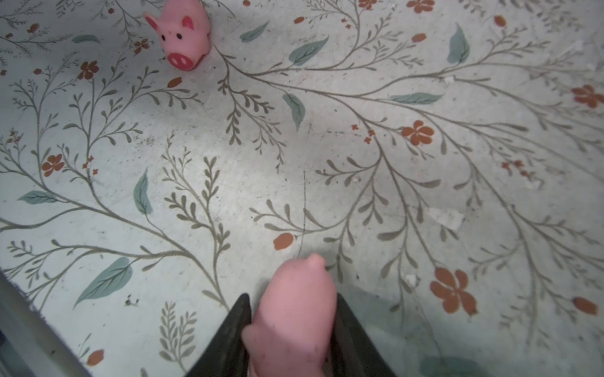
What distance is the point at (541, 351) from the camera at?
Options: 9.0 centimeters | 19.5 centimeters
9.0 centimeters
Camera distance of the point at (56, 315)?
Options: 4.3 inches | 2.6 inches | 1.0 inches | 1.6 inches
4.3 inches
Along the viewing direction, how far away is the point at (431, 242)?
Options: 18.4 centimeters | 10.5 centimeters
10.5 centimeters
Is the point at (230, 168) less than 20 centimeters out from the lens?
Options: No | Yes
Yes
